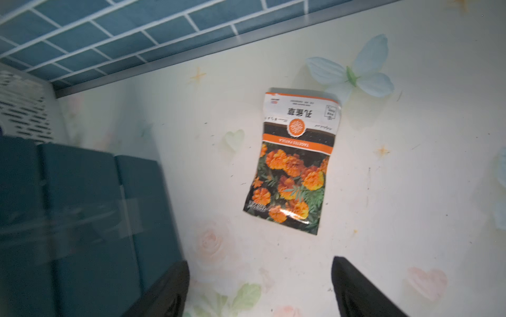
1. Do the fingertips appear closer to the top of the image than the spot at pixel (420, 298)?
yes
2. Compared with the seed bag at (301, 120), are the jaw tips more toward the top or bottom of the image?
bottom
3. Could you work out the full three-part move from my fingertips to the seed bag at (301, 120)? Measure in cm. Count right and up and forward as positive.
(6, 3, 19)
